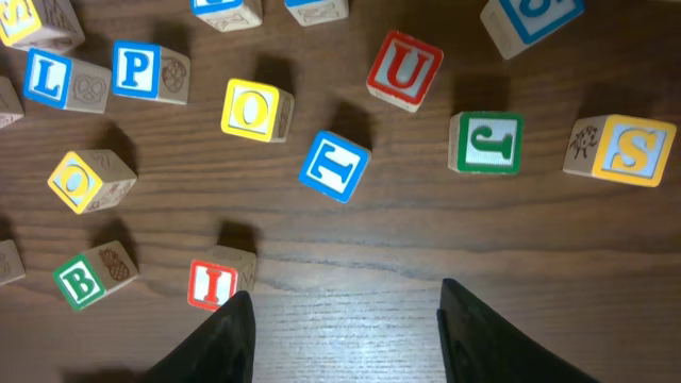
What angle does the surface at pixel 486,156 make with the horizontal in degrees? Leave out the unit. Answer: 2
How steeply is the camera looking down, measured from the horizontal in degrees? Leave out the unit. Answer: 79
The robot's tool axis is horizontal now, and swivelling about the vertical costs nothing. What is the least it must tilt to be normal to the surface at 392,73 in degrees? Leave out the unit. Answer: 89
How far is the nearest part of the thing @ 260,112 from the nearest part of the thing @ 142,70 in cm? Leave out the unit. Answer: 4
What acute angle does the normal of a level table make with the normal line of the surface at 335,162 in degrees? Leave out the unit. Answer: 1
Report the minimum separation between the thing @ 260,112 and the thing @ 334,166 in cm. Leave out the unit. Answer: 2
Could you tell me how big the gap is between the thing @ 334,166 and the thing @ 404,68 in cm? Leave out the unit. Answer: 3
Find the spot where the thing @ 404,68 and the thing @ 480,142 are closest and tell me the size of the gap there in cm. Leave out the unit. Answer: 2
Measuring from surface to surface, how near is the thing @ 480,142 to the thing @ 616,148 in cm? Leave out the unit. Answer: 3
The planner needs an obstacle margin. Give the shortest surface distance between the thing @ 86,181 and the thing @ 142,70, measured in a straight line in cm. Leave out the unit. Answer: 4
